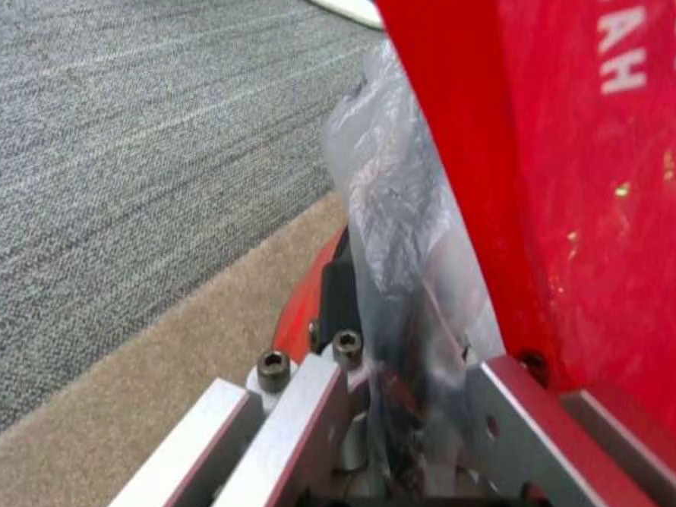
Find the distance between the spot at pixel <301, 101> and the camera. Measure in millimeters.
602 millimeters
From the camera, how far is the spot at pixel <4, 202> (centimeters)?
36.6 centimeters
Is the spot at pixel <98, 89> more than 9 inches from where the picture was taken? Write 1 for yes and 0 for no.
1
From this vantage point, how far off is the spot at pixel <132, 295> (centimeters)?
36.9 centimeters
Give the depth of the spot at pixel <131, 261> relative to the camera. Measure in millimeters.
384 millimeters
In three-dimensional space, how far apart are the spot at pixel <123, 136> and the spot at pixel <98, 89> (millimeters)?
67 millimeters
